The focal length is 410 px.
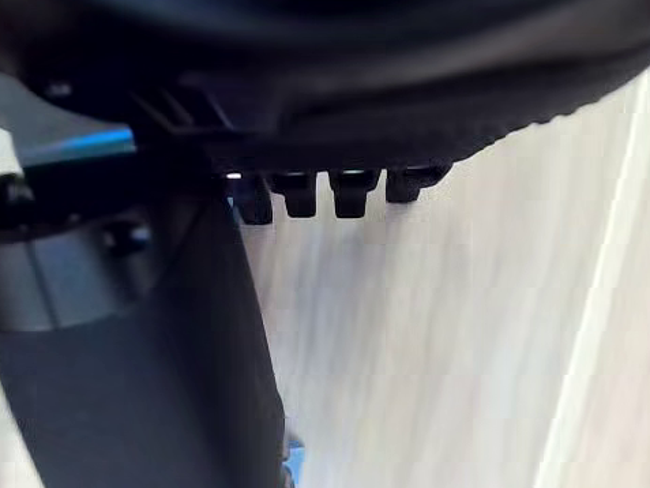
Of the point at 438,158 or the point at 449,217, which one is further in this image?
the point at 449,217

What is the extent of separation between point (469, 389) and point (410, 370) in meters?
0.02

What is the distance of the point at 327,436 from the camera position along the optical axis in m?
0.18

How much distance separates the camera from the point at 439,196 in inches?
6.72

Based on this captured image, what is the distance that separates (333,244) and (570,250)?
0.09 metres

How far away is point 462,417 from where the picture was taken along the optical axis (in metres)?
0.17

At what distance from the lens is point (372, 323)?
17.8cm

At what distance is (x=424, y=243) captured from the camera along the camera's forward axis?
0.17m

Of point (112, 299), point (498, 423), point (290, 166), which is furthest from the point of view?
point (498, 423)

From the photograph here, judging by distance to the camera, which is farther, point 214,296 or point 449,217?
point 449,217

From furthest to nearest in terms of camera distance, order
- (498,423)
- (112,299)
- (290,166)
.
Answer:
(498,423) → (290,166) → (112,299)

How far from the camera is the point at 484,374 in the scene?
16.7cm

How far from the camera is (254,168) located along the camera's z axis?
71 mm

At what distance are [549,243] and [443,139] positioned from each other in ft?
0.37

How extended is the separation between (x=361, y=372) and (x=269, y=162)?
0.437 ft

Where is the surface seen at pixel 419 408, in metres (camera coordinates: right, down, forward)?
(0.040, 0.070, 0.174)

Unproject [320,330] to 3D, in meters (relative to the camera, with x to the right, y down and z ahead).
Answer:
(-0.002, 0.039, 0.184)

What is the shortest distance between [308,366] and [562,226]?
0.12 metres

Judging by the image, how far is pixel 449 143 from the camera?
69mm

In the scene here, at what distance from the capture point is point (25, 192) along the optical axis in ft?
0.18

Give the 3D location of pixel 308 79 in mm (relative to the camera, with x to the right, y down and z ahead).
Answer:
(-2, -20, 51)

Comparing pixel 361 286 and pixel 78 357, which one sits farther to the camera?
pixel 361 286
